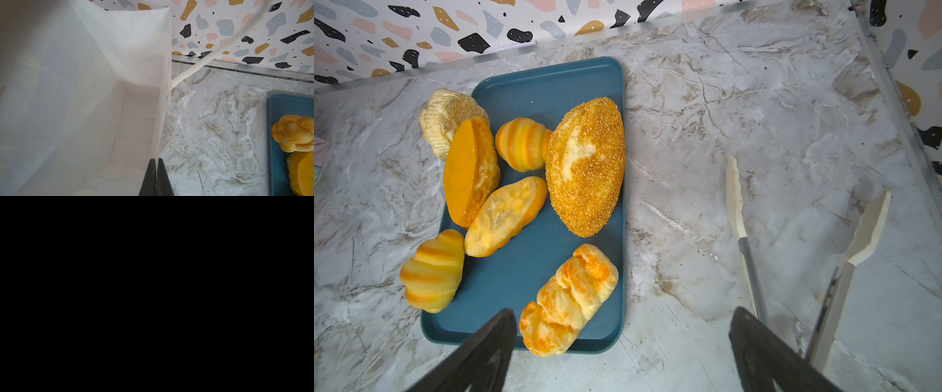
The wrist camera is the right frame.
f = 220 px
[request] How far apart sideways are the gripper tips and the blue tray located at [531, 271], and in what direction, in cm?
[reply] Just about 11.3 cm to the left.
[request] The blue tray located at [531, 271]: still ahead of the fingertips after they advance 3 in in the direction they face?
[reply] Yep
